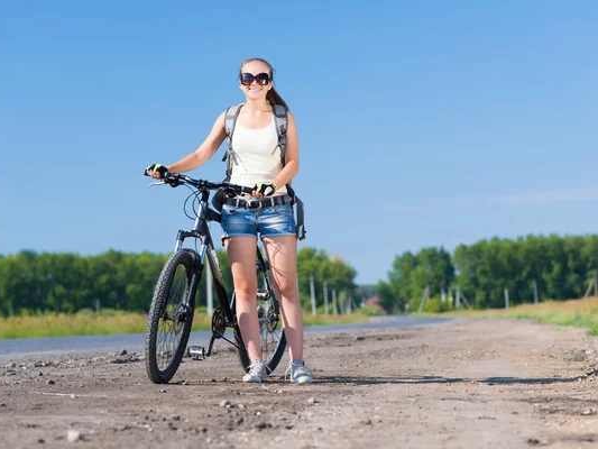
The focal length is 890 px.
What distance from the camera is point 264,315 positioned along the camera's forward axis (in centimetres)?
730

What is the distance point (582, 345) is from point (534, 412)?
367 inches

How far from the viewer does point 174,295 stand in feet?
20.7

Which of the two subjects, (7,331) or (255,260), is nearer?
(255,260)

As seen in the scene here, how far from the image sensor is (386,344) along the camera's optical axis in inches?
596

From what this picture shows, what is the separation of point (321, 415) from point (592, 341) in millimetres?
11216

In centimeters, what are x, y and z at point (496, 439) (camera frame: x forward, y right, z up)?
(382, 85, -93)

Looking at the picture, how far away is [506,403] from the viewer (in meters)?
5.17

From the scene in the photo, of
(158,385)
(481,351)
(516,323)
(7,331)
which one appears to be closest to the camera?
(158,385)

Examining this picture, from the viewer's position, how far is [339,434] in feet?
12.6

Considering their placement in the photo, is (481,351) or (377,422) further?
(481,351)

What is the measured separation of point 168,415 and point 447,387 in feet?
8.13

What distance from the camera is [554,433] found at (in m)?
4.00

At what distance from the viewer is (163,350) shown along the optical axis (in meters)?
6.21

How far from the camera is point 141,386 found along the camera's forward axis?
598 centimetres

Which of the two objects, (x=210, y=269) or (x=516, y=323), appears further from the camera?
(x=516, y=323)

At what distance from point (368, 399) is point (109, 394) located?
5.23 feet

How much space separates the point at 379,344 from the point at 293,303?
28.4 feet

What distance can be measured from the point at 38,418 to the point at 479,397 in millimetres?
2642

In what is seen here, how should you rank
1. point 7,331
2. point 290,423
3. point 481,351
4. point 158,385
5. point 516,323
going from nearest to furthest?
point 290,423, point 158,385, point 481,351, point 7,331, point 516,323

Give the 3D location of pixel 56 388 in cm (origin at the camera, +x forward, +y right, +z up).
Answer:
(595, -162, -110)

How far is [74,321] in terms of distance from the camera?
27614mm

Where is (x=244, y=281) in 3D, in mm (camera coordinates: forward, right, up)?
(6500, -402, -414)
